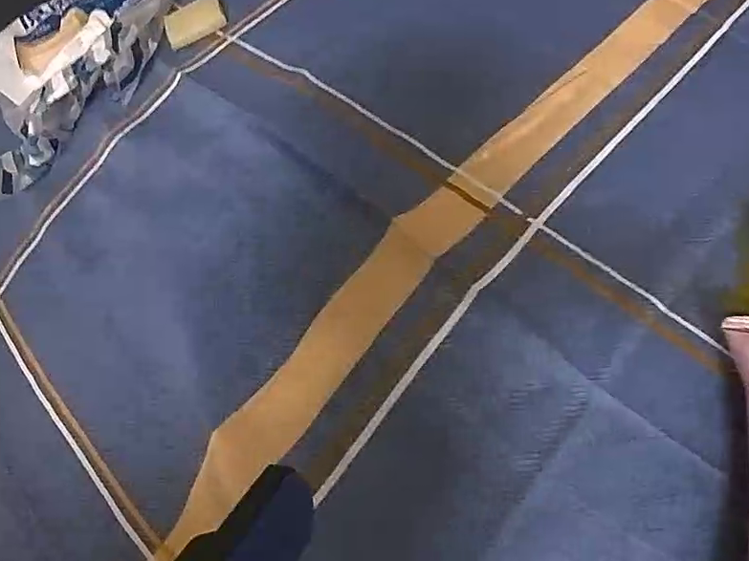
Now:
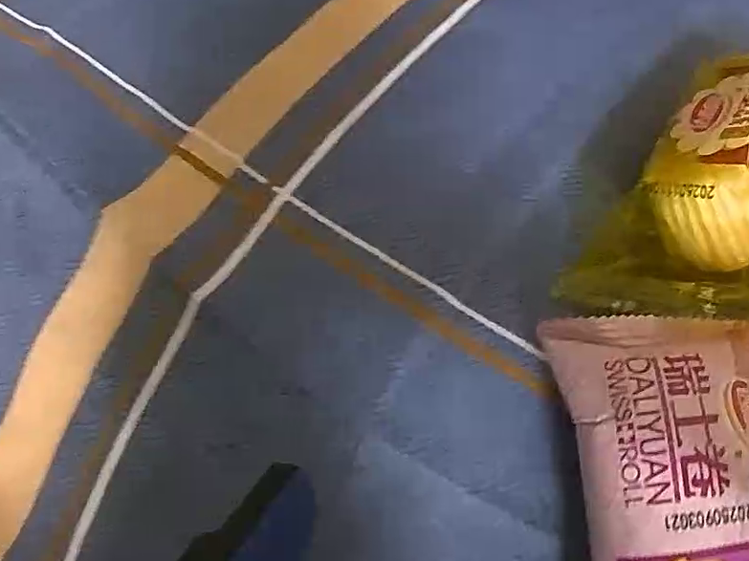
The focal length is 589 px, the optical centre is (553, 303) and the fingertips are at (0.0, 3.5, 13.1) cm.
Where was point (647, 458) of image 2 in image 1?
out of view
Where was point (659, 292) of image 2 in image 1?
out of view
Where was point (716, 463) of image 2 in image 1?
out of view
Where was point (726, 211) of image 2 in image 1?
out of view
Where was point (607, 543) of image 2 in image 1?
out of view
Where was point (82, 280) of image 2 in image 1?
[368, 268]
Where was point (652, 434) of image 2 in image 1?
out of view
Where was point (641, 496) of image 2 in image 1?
out of view
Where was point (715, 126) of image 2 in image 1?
out of view
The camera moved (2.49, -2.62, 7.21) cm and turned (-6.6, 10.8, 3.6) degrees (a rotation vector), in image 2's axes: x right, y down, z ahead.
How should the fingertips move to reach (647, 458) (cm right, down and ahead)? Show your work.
In image 1: out of view, so can't triangulate
Depth ≈ 12.3 cm
Right of the camera = (x − centre x) × depth / focal length = (647 − 553) × 12.3 / 589 = 2.0 cm
Down from the camera = (y − centre y) × depth / focal length = (458 − 303) × 12.3 / 589 = 3.2 cm
Offset = (right, down, depth) − fingertips = (2.0, 3.2, 12.3) − (0.0, 3.5, 13.1) = (2.0, -0.3, -0.8) cm
Is that point where the fingertips would close? maybe
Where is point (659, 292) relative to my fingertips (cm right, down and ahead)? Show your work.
In image 1: out of view, so can't triangulate
Depth ≈ 15.3 cm
Right of the camera = (x − centre x) × depth / focal length = (659 − 553) × 15.3 / 589 = 2.8 cm
Down from the camera = (y − centre y) × depth / focal length = (292 − 303) × 15.3 / 589 = -0.3 cm
Offset = (right, down, depth) − fingertips = (2.8, -0.3, 15.3) − (0.0, 3.5, 13.1) = (2.8, -3.8, 2.2) cm
Is that point where the fingertips would close? no
